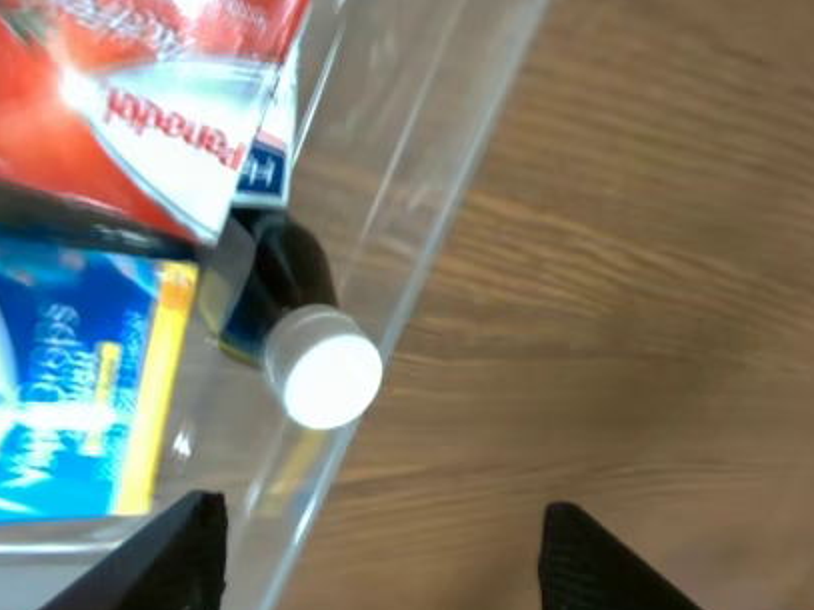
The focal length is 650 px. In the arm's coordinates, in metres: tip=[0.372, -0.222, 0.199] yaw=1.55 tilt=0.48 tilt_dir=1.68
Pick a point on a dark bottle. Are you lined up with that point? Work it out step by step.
Dark bottle: at (287, 335)
Where the gripper would land: (152, 208)
Gap right in the picture ≈ 0.018 m
Gap up in the picture ≈ -0.014 m
Picture right, in the arm's axes = (cos(yaw), sin(yaw)) = (cos(1.55), sin(1.55)) = (0.021, 1.000)
Picture up, in the arm's axes = (-sin(yaw), cos(yaw)) = (-1.000, 0.021)
Move = gap right × picture right + gap up × picture up = 0.018 × (0.021, 1.000) + (-0.014) × (-1.000, 0.021) = (0.014, 0.018) m
Target = tip + move = (0.372, -0.222) + (0.014, 0.018) = (0.386, -0.204) m
Distance to move = √(0.014² + 0.018²) = 0.023 m
Lined up (within 0.02 m)? 0.023 ≥ 0.02, so no
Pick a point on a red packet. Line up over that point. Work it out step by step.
Red packet: at (141, 31)
Where the gripper would land: (152, 208)
Gap right in the picture ≈ -0.007 m
Gap up in the picture ≈ 0.067 m
Picture right, in the arm's axes = (cos(yaw), sin(yaw)) = (cos(1.55), sin(1.55)) = (0.021, 1.000)
Picture up, in the arm's axes = (-sin(yaw), cos(yaw)) = (-1.000, 0.021)
Move = gap right × picture right + gap up × picture up = -0.007 × (0.021, 1.000) + 0.067 × (-1.000, 0.021) = (-0.067, -0.006) m
Target = tip + move = (0.372, -0.222) + (-0.067, -0.006) = (0.305, -0.228) m
Distance to move = √((-0.067)² + (-0.006)²) = 0.067 m
Lined up to begin with (within 0.02 m)? 0.067 ≥ 0.02, so no
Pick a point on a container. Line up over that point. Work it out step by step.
Container: at (425, 17)
Where the gripper would land: (152, 208)
Gap right in the picture ≈ 0.119 m
Gap up in the picture ≈ 0.071 m
Picture right, in the arm's axes = (cos(yaw), sin(yaw)) = (cos(1.55), sin(1.55)) = (0.021, 1.000)
Picture up, in the arm's axes = (-sin(yaw), cos(yaw)) = (-1.000, 0.021)
Move = gap right × picture right + gap up × picture up = 0.119 × (0.021, 1.000) + 0.071 × (-1.000, 0.021) = (-0.069, 0.120) m
Target = tip + move = (0.372, -0.222) + (-0.069, 0.120) = (0.303, -0.102) m
Distance to move = √((-0.069)² + 0.120²) = 0.138 m
Lined up to begin with (within 0.02 m)? 0.138 ≥ 0.02, so no
